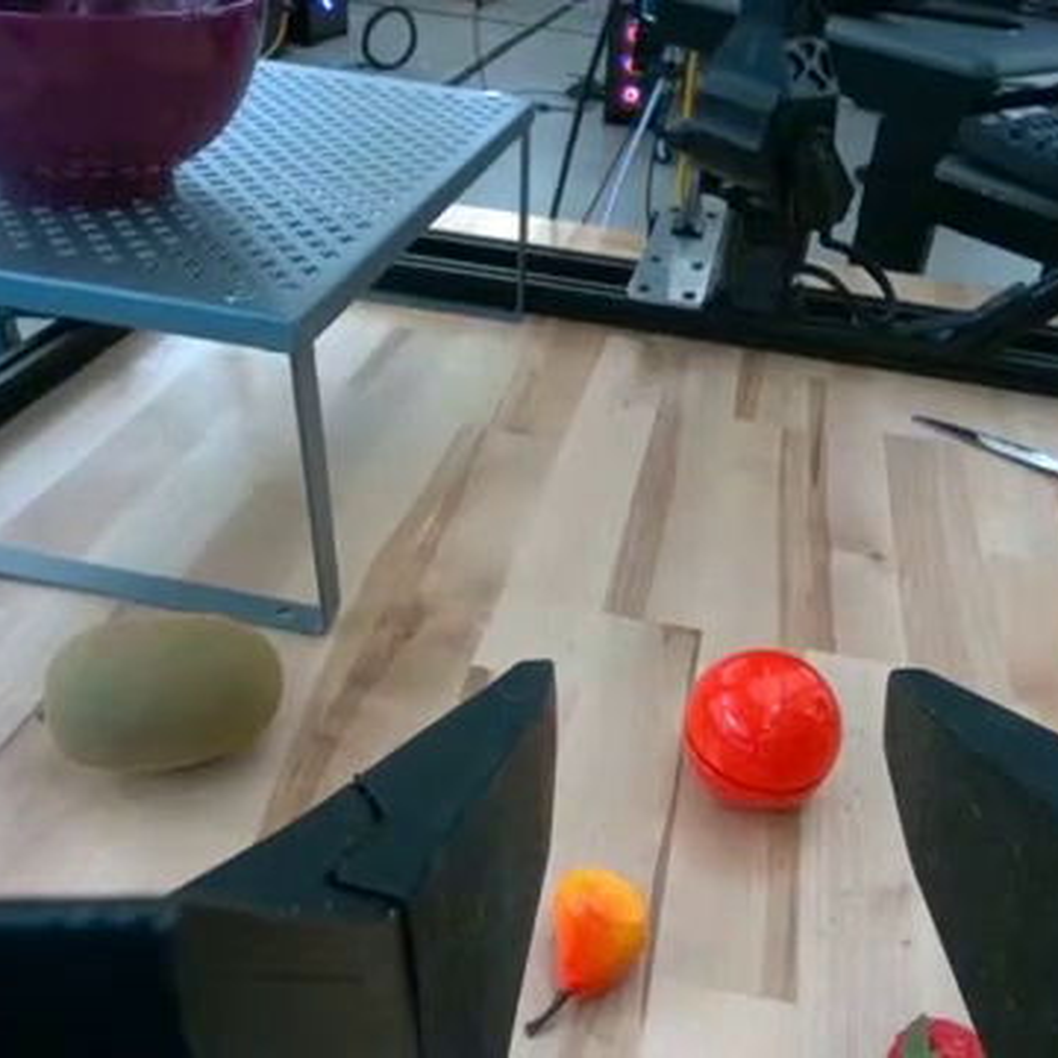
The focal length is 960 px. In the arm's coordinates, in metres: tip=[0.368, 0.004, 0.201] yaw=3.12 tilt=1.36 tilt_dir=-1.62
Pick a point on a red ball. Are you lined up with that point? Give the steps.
Red ball: at (762, 706)
Spot straight below the gripper: below the picture
Error right in the picture ~ 0.047 m
Error up in the picture ~ 0.157 m
Picture right, in the arm's axes = (cos(yaw), sin(yaw)) = (cos(3.12), sin(3.12)) = (-1.000, 0.022)
Picture up, in the arm's axes = (-sin(yaw), cos(yaw)) = (-0.022, -1.000)
Move = error right * picture right + error up * picture up = 0.047 * (-1.000, 0.022) + 0.157 * (-0.022, -1.000) = (-0.050, -0.156) m
New position = tip + move = (0.368, 0.004) + (-0.050, -0.156) = (0.318, -0.152) m
Distance to move = sqrt((-0.050)**2 + (-0.156)**2) = 0.164 m
Lined up (within 0.02 m)? 0.164 >= 0.02, so no
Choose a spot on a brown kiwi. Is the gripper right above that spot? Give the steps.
Brown kiwi: at (163, 692)
Spot straight below the gripper: below the picture
Error right in the picture ~ -0.143 m
Error up in the picture ~ 0.141 m
Picture right, in the arm's axes = (cos(yaw), sin(yaw)) = (cos(3.12), sin(3.12)) = (-1.000, 0.022)
Picture up, in the arm's axes = (-sin(yaw), cos(yaw)) = (-0.022, -1.000)
Move = error right * picture right + error up * picture up = -0.143 * (-1.000, 0.022) + 0.141 * (-0.022, -1.000) = (0.140, -0.144) m
New position = tip + move = (0.368, 0.004) + (0.140, -0.144) = (0.508, -0.140) m
Distance to move = sqrt(0.140**2 + (-0.144)**2) = 0.201 m
Lined up (within 0.02 m)? 0.201 >= 0.02, so no
